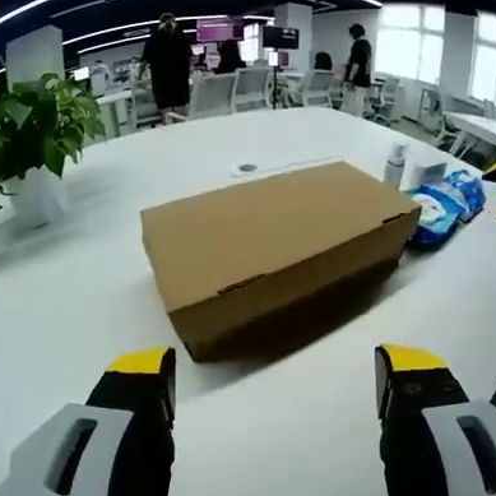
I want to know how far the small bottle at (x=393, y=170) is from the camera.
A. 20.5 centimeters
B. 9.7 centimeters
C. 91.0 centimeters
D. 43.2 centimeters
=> D.
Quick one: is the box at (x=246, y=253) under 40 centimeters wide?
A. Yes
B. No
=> A.
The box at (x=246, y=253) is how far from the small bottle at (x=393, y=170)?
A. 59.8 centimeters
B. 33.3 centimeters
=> B.
